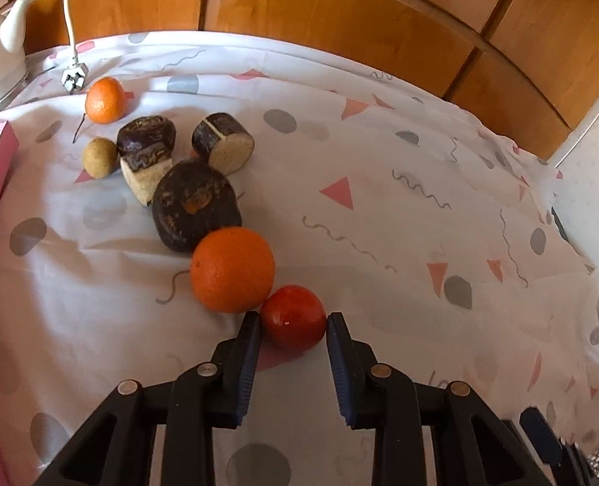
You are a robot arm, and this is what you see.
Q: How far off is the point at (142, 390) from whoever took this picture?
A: 6.3 centimeters
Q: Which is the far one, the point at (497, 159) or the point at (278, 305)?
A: the point at (497, 159)
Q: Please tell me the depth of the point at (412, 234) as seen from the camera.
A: 19.1 centimeters
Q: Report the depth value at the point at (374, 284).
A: 15.7 centimeters
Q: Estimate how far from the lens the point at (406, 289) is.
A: 16.2 centimeters
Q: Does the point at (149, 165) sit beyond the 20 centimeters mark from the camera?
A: no
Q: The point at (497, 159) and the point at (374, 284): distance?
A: 38.9 centimeters
